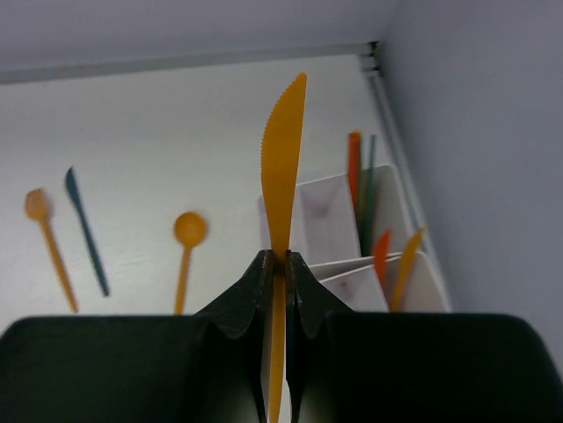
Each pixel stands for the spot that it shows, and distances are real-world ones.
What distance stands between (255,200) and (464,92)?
308 mm

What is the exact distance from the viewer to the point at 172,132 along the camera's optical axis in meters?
0.50

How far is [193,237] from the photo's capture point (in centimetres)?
44.7

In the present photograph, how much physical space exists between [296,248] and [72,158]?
33.0 cm

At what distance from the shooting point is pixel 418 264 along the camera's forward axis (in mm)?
373

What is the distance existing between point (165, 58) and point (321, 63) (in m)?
0.24

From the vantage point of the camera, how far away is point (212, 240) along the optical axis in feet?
1.48

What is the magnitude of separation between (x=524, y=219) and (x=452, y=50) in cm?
24.3

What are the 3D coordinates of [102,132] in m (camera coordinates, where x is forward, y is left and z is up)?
(0.488, 0.250, 0.110)

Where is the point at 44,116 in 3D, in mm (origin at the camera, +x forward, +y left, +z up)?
(489, 334, 133)

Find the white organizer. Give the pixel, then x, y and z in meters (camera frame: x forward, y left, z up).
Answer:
[327, 216], at (0.468, -0.066, -0.008)

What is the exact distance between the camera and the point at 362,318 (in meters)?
0.04

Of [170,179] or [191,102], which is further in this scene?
[191,102]

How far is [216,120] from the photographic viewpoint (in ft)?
1.66

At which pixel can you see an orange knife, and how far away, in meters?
(283, 150), 0.127 meters

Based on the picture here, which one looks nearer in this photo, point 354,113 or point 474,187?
point 474,187

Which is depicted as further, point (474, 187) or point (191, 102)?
point (191, 102)

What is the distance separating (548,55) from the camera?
328 millimetres

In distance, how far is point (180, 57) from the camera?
0.54 meters
